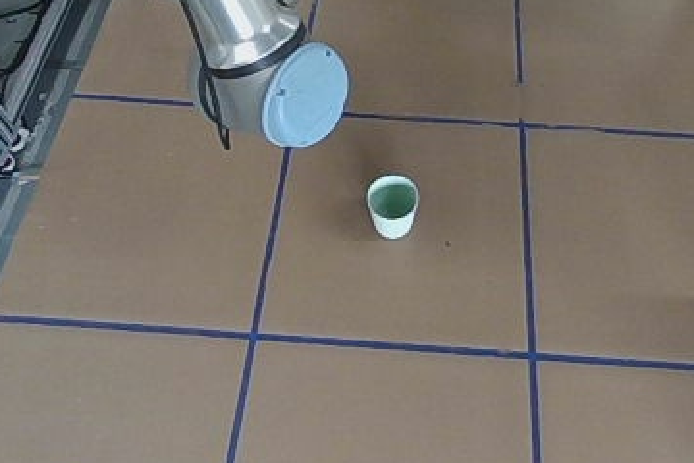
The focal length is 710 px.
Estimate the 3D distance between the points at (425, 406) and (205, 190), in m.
0.487
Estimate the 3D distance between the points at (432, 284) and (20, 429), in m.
0.595
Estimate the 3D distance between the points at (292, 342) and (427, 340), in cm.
19.3
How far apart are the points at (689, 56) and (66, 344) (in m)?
1.156
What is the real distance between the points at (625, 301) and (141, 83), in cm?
90.1
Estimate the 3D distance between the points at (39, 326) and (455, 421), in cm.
61.0
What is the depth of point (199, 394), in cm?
97.8
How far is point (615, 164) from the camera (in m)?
1.192
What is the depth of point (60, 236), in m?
1.115
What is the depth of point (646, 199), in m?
1.158
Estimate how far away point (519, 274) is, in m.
1.080
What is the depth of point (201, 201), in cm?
114.9
